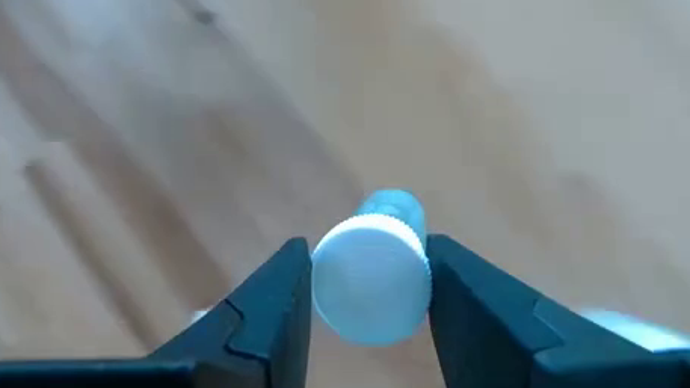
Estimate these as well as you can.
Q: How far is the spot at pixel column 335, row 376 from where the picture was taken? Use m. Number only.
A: 0.365
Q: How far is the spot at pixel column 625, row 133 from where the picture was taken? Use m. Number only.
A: 0.221
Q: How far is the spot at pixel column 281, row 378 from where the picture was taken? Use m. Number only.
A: 0.065
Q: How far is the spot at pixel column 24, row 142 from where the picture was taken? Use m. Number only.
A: 0.389
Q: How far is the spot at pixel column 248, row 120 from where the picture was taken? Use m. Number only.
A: 0.382
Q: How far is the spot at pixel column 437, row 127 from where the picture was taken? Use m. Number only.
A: 0.226
